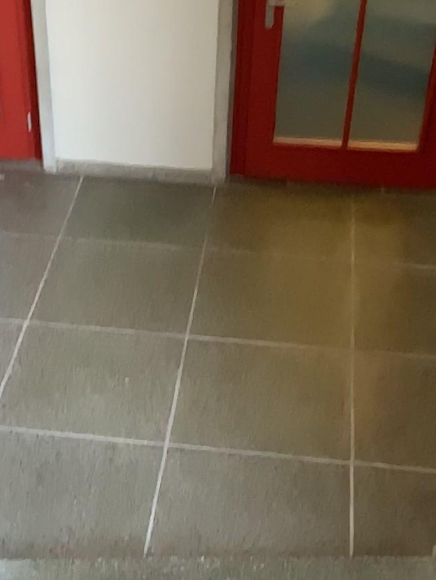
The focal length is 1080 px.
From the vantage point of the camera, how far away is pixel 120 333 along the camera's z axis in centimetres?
478

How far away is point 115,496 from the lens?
4.00 metres

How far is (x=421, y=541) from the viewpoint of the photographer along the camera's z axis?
13.0 feet

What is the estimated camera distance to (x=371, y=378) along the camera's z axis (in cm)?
453

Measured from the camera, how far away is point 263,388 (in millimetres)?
4505

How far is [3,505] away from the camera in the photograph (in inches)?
154

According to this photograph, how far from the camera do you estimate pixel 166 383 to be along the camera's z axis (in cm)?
452
